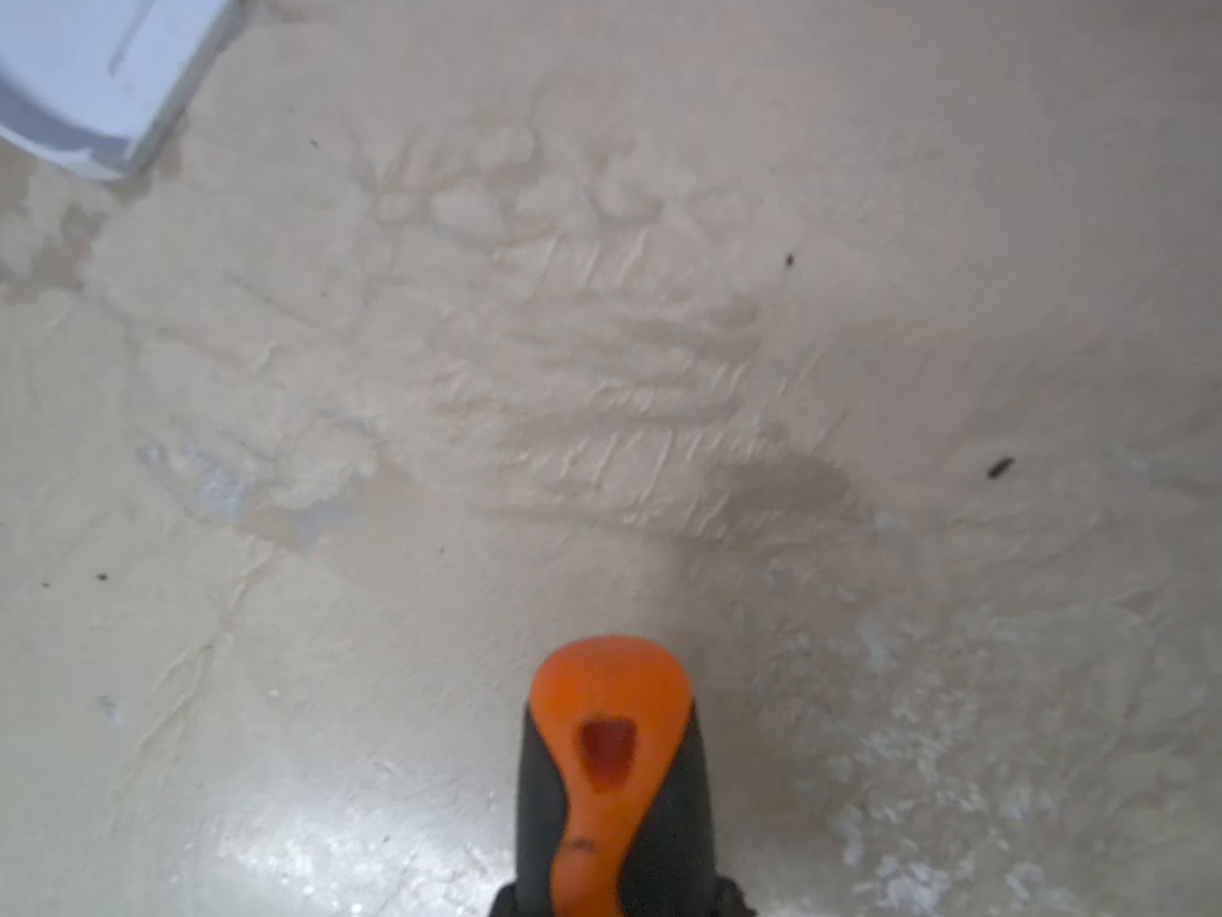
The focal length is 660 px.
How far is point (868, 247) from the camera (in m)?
0.107
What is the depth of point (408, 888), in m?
0.124
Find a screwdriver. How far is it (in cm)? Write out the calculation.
Pixel: (618, 886)
Edges: (516, 892), (716, 892)
Size in pixels = 716 - 516 = 200 px
Actual size ~ 2.4 cm
Distance = focal length * actual size / size in pixels = 660 * 2.4 / 200 = 7.9 cm
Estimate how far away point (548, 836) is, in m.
0.076
